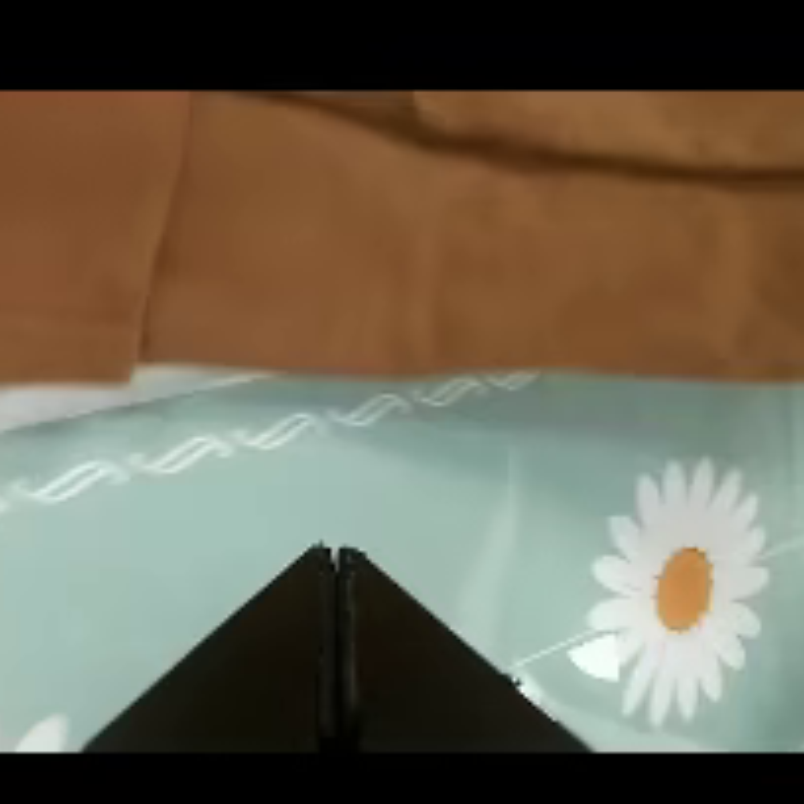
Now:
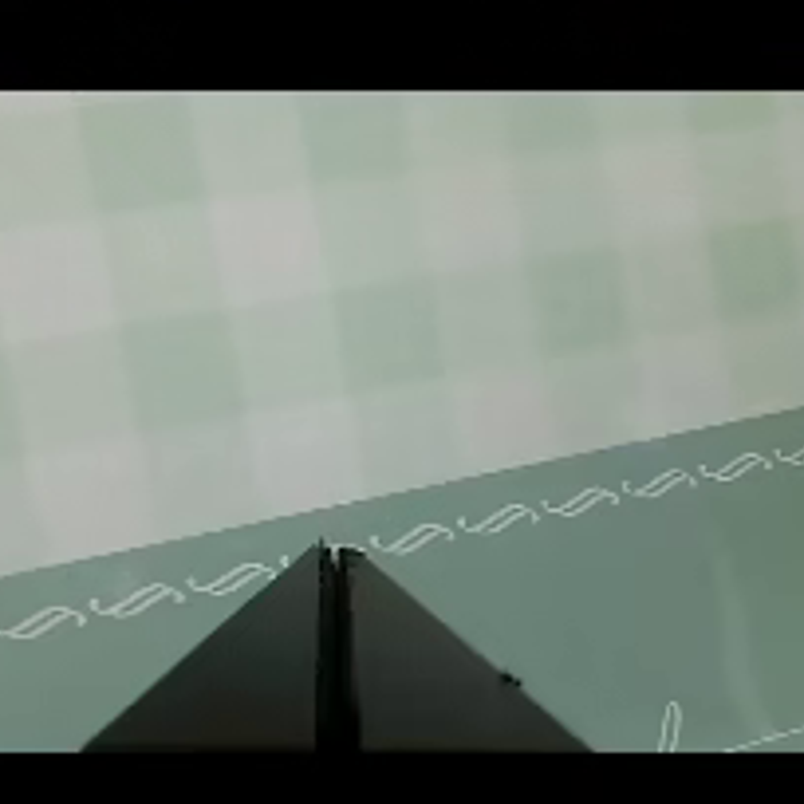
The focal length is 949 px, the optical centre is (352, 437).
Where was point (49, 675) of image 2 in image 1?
out of view
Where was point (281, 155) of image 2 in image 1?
out of view
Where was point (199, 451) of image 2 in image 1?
out of view
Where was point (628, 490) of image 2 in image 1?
[419, 400]
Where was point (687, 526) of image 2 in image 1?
[475, 440]
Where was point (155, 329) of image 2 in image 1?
out of view
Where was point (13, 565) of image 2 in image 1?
out of view
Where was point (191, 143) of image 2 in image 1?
out of view
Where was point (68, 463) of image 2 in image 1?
out of view
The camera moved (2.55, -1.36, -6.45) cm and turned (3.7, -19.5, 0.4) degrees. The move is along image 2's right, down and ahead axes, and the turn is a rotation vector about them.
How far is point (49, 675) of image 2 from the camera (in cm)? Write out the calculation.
Same point in image 1: out of view, so can't triangulate
Estimated depth ≈ 32.7 cm
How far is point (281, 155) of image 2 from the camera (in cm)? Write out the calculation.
Same point in image 1: out of view, so can't triangulate
Estimated depth ≈ 34.1 cm
